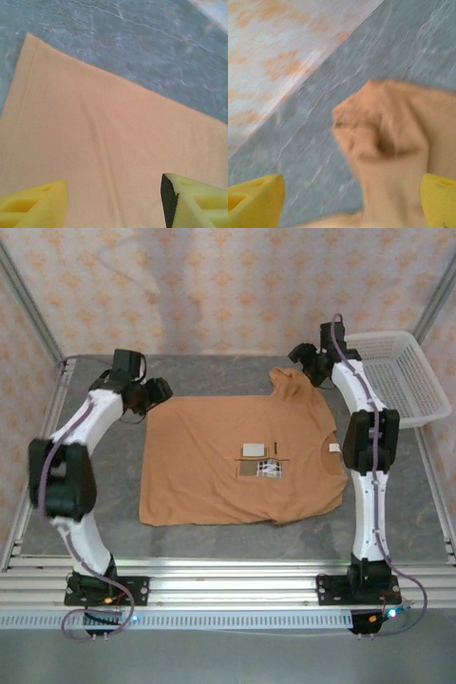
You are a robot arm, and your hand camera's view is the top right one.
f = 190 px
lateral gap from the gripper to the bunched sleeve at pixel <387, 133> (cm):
right: 3
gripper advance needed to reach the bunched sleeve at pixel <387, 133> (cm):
8
